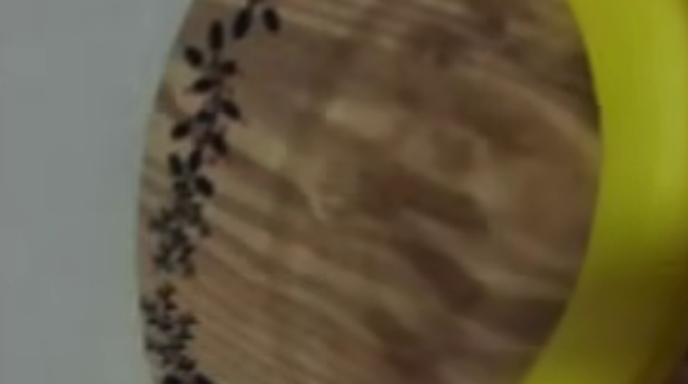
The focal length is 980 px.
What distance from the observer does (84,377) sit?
0.42 m

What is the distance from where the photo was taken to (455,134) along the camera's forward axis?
0.30m

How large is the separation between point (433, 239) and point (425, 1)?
0.246 feet

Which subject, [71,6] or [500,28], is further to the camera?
[71,6]

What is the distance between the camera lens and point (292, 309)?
337mm

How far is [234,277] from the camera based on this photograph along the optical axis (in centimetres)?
34.8

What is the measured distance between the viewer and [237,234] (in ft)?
1.13

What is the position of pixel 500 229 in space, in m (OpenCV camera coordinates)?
(0.048, 0.012, 0.295)

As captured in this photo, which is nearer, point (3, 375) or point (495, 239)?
point (495, 239)

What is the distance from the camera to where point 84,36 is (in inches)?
15.69

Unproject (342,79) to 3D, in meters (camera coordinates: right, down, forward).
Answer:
(-0.001, -0.036, 0.315)

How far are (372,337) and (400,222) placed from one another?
4.1cm

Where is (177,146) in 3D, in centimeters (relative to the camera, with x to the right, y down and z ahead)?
(-6.1, -1.7, 34.9)

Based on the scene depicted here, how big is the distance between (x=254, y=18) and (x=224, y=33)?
1.3cm

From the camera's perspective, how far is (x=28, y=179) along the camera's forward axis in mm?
427

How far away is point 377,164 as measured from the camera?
0.31m

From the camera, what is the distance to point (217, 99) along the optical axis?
338 millimetres

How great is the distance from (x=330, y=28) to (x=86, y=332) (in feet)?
0.61

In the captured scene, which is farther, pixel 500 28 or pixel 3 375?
pixel 3 375
